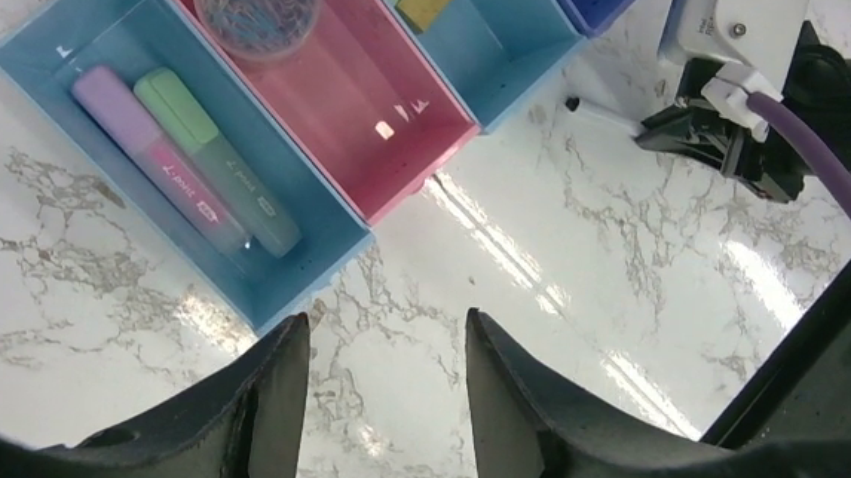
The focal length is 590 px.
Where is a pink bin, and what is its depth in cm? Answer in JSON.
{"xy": [358, 98], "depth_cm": 34.4}
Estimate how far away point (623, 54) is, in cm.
38.8
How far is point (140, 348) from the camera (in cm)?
33.6
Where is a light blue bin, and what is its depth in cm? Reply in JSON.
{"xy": [113, 21], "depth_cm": 30.1}
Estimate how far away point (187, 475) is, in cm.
6.2
